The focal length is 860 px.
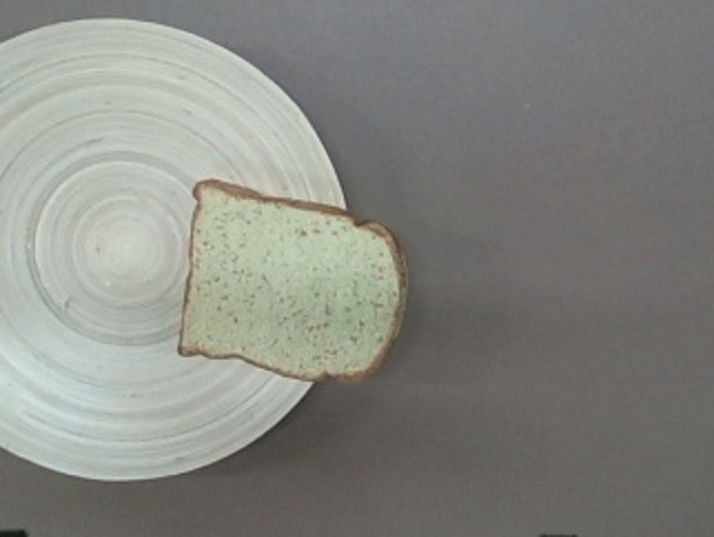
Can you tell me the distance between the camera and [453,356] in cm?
60.2

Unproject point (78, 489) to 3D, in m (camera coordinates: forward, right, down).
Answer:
(0.618, -0.199, 0.157)

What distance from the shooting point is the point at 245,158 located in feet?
1.810

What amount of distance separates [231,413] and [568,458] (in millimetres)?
240

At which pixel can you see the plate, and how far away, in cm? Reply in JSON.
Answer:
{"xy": [49, 240], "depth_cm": 57.1}

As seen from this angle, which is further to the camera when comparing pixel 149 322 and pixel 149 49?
pixel 149 322

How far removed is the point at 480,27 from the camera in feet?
1.831

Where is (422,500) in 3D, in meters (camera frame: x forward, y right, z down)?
(0.622, 0.046, 0.165)

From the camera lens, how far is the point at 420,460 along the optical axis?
616 mm

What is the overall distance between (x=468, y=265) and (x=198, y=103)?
0.690 ft

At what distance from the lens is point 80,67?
1.749ft

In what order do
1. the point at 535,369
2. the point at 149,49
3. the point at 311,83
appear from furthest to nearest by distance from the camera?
the point at 535,369, the point at 311,83, the point at 149,49

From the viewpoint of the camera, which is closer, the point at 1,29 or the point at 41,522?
the point at 1,29

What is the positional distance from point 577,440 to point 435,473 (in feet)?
0.337

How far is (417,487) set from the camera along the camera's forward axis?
0.619 meters

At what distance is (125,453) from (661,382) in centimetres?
37.2

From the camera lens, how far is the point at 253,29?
55.8 centimetres

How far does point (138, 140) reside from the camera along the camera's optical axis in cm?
55.5
